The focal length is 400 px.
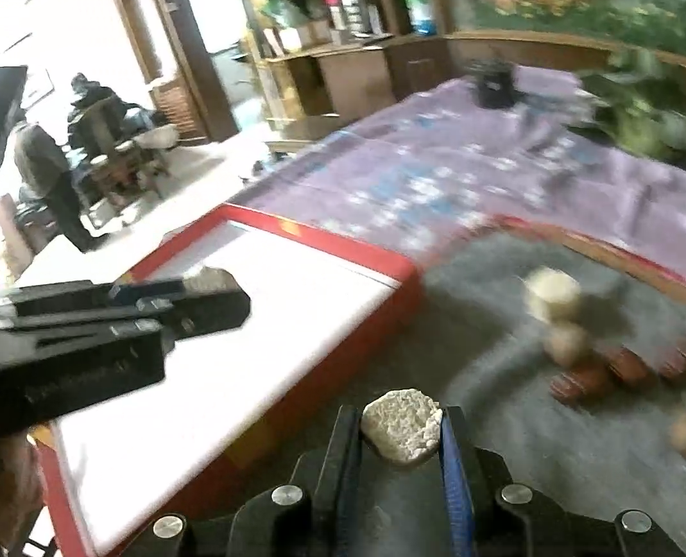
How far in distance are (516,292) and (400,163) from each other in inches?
9.29

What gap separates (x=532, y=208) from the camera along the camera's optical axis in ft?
0.97

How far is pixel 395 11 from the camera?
1.37m

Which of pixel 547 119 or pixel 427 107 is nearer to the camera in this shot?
pixel 547 119

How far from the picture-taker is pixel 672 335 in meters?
0.17

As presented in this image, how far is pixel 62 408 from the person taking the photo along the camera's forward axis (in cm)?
8.0

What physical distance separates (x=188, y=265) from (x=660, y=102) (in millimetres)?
486

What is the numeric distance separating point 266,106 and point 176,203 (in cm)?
106.1

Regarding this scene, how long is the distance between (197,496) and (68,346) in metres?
0.11

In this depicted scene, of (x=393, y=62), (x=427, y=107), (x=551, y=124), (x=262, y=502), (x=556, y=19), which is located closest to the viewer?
(x=262, y=502)

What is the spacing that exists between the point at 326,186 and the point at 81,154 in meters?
3.34

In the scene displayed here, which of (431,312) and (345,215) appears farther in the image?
(345,215)

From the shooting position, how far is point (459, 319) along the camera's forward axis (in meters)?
0.23

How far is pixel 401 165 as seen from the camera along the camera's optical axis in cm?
41.3

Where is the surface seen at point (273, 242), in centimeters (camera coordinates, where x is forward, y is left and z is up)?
(35.0, 6.3, 3.2)

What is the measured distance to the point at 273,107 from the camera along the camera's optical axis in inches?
85.92

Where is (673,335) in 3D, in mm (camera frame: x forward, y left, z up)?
(166, -187, -28)

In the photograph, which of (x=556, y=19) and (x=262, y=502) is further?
(x=556, y=19)

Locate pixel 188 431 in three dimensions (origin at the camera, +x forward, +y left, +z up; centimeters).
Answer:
(20.8, 9.3, -8.7)

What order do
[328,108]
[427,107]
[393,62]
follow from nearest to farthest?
[427,107]
[393,62]
[328,108]

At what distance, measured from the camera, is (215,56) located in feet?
12.48

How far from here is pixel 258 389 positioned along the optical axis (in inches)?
8.65

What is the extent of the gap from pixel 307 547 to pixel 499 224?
264 millimetres
